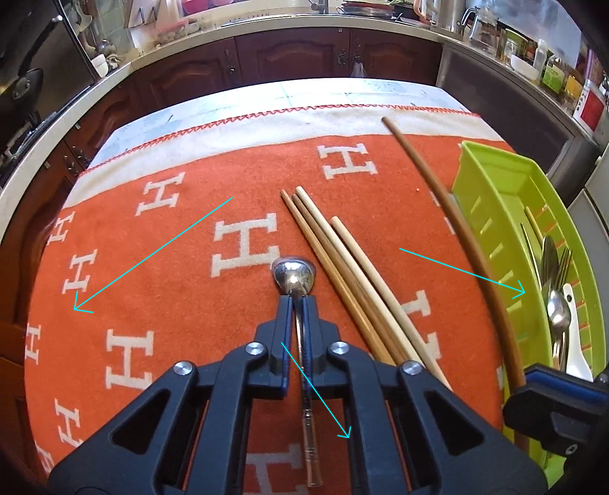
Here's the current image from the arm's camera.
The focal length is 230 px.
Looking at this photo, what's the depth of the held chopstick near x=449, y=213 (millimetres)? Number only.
159
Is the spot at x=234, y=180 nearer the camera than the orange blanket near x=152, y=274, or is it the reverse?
orange blanket near x=152, y=274
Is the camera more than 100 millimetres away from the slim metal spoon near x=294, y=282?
Yes
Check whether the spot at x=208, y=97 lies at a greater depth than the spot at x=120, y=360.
Yes
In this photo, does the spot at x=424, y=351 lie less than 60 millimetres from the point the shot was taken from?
No
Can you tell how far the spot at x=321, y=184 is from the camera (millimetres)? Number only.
179
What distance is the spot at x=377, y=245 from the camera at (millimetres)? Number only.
147
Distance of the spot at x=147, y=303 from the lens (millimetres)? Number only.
132
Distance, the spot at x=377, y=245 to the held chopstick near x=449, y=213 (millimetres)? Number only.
75
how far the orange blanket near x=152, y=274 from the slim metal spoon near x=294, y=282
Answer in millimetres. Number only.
104
